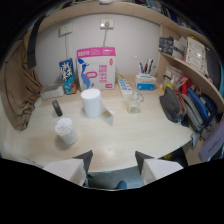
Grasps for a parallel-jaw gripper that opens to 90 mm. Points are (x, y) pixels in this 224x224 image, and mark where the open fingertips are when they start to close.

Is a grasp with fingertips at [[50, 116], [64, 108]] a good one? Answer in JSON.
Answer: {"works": false, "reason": "misses"}

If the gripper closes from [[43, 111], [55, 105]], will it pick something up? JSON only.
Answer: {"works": false, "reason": "finger_hits_object"}

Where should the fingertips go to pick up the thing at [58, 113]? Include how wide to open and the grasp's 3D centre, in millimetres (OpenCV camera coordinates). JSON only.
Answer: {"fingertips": [[52, 109], [61, 104]], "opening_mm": 53, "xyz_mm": [-265, -27, 358]}

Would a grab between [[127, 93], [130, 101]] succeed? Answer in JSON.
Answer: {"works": false, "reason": "misses"}

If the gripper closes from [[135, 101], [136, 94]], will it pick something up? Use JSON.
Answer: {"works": true}

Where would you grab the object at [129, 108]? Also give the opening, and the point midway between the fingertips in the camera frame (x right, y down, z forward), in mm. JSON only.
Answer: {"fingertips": [[126, 97], [142, 96]], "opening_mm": 78, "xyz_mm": [102, -69, 375]}

